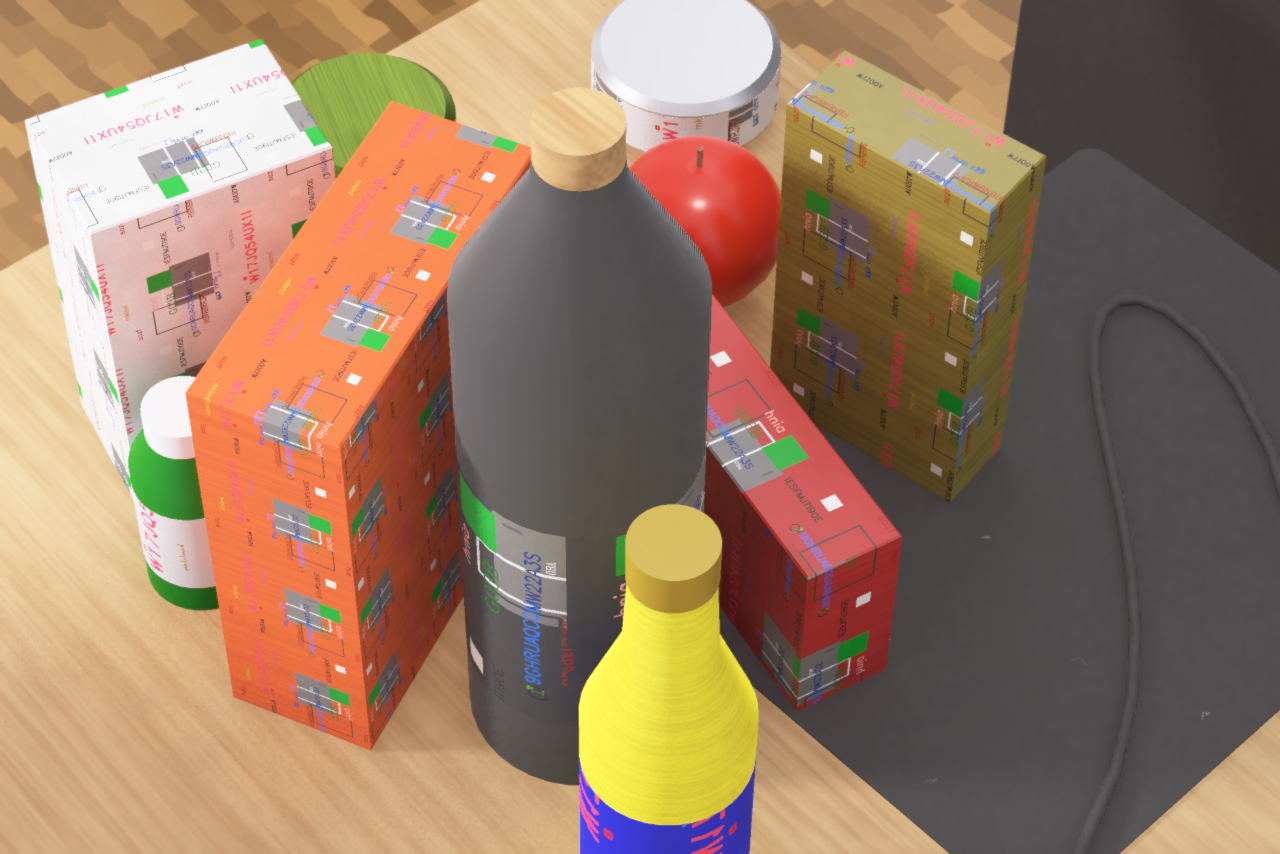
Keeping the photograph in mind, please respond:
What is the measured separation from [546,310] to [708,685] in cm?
13.2

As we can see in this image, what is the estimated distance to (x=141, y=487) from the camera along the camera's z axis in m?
1.192

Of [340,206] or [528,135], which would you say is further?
[528,135]

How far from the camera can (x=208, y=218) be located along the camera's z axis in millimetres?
1165

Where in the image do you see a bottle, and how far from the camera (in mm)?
[568,418], 1022 mm

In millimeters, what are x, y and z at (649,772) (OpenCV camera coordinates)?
(3, 113, 1024)

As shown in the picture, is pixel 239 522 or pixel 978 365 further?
pixel 978 365

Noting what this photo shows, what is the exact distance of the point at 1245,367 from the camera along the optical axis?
132.5 centimetres

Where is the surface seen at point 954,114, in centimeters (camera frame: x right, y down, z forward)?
(11.8, -11.7, 117.6)

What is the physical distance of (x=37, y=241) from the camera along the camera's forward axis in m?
2.487

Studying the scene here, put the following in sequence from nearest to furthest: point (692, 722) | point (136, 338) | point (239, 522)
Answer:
point (692, 722) → point (239, 522) → point (136, 338)

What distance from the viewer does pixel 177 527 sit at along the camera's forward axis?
47.23 inches

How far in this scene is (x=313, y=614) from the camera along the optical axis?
1.143 meters

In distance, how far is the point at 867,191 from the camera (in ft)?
3.876

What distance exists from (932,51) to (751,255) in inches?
53.84

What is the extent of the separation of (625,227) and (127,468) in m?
0.340

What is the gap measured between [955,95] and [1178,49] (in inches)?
33.89

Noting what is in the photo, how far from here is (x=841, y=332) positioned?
1.249 metres
